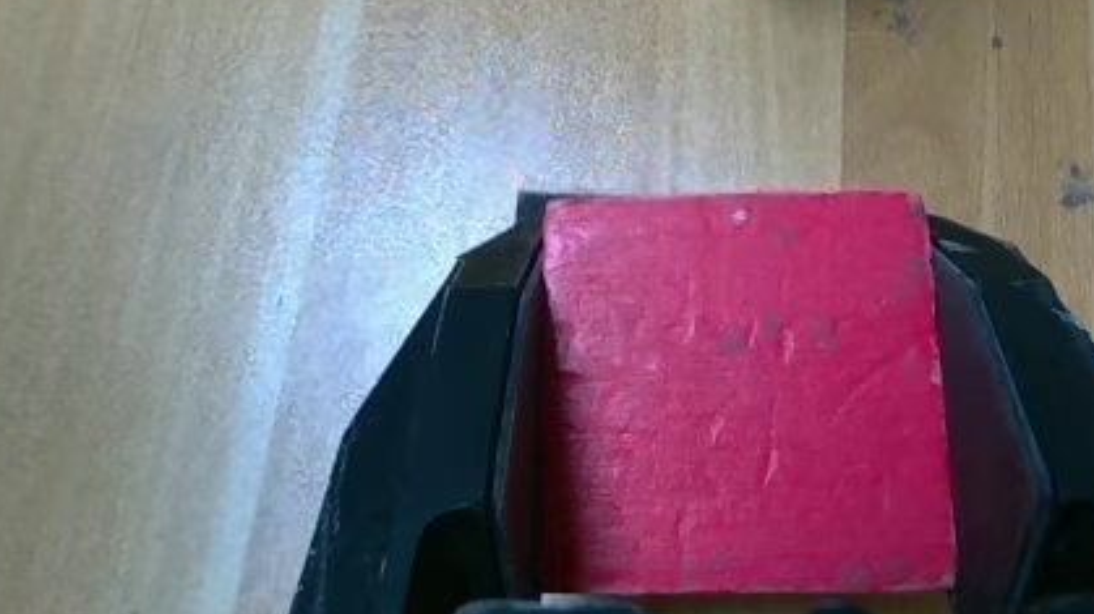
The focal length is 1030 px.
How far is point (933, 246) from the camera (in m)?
0.107
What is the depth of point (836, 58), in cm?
16.4
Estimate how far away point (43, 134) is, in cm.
17.0
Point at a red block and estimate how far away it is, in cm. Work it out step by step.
Position in the image: (750, 398)
Edges: (742, 197), (750, 594)
Apparent span = sqrt((750 - 742)^2 + (594 - 197)^2) = 397 px
Real span: about 4.0 cm
Depth = focal length * real span / apparent span = 1030 * 4.0 / 397 = 10.4 cm
